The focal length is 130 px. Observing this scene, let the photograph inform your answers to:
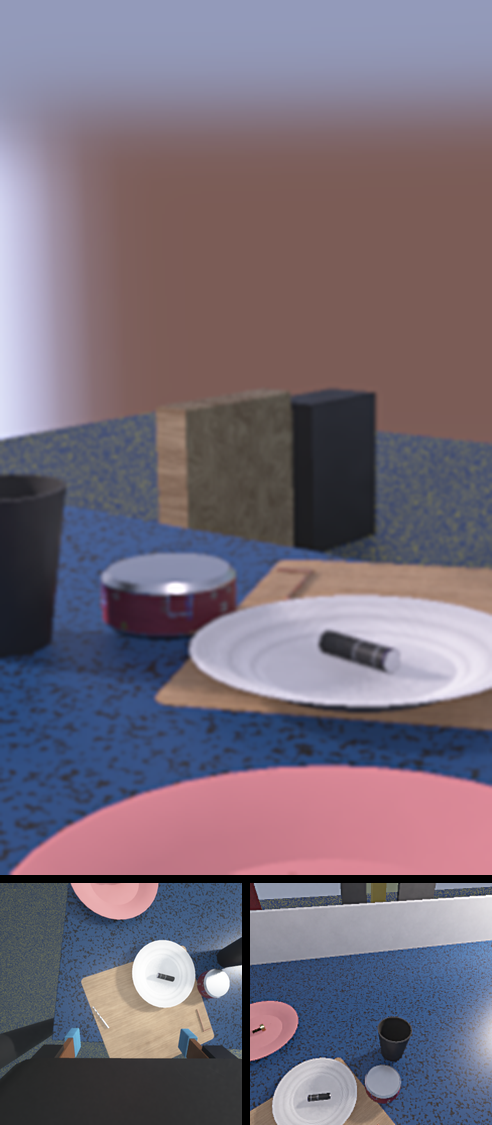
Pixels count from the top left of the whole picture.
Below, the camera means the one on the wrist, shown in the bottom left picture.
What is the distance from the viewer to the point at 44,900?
1040mm

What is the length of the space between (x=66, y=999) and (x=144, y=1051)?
0.259 m

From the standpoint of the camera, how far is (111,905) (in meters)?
0.355

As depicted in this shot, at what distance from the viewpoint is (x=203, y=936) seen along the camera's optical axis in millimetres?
406

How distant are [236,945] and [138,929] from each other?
263 mm

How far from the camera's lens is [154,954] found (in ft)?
1.222

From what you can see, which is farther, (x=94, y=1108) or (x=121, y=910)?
(x=121, y=910)

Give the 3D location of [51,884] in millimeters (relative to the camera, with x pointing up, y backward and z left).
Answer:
(961, -1048, 559)

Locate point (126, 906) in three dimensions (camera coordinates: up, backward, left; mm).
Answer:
(268, -360, -14)

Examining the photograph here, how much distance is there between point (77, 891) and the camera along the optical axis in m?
0.327

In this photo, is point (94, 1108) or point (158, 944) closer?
point (94, 1108)

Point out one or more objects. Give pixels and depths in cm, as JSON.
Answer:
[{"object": "battery", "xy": [165, 977], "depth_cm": 36.7}, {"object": "plate", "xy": [165, 964], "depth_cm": 38.2}, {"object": "hex key", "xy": [201, 1023], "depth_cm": 40.2}, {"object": "cup", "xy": [231, 955], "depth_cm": 36.4}, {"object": "can", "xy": [213, 983], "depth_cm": 37.2}]

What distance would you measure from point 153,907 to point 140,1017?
323 millimetres

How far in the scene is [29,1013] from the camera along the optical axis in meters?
1.023

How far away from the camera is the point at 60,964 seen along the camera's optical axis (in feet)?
1.115

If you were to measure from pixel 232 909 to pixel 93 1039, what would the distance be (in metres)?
0.595

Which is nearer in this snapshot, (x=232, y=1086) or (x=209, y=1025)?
(x=232, y=1086)

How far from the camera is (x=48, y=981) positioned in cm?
104.5
